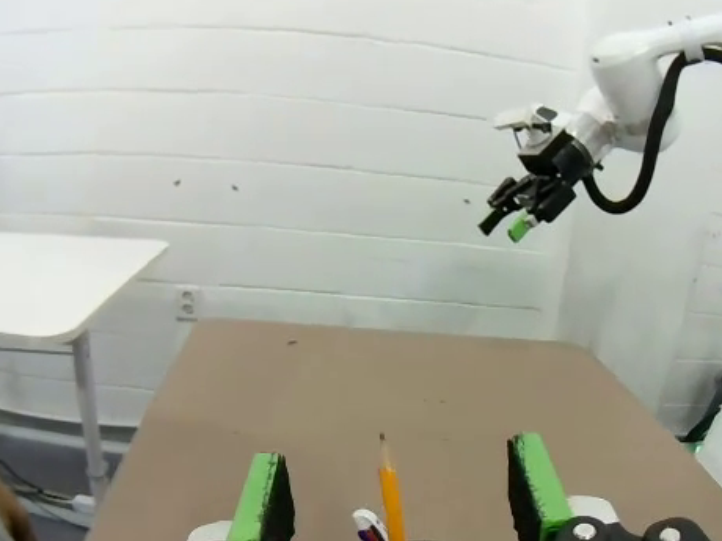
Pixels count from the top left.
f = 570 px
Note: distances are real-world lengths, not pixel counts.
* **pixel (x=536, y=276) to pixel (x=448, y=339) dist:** 105.7 cm
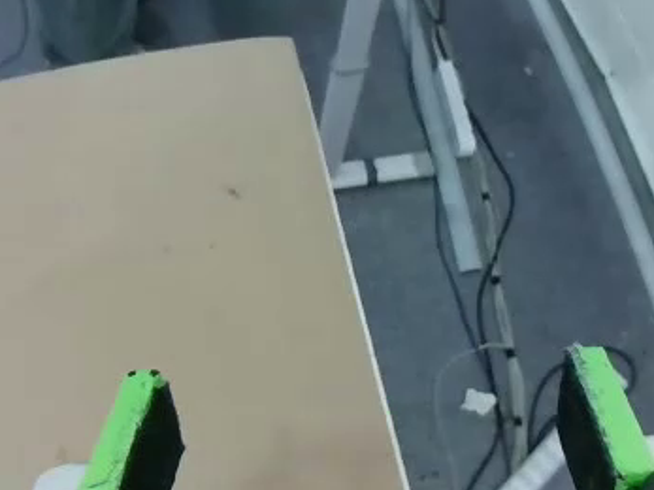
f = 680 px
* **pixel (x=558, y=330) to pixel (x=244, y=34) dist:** 103.3 cm
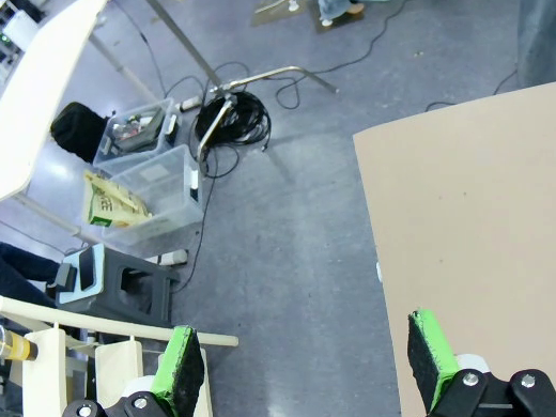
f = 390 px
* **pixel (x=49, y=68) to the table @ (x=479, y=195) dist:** 157.1 cm
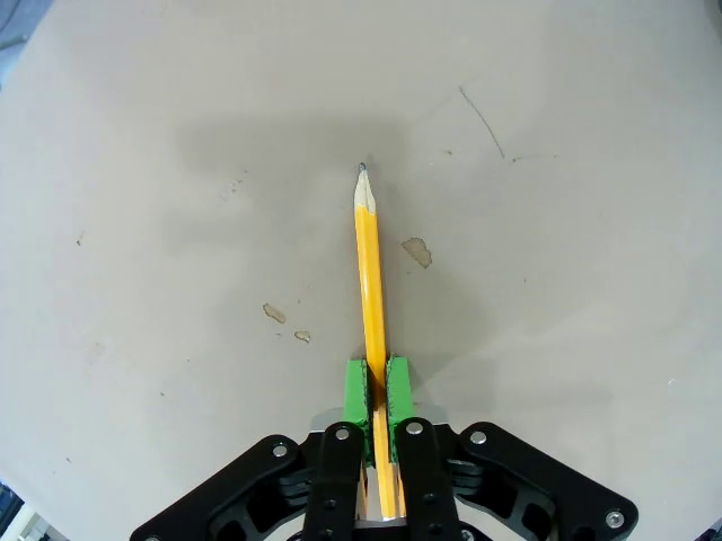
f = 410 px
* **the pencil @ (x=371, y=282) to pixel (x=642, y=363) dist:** 13.5 cm
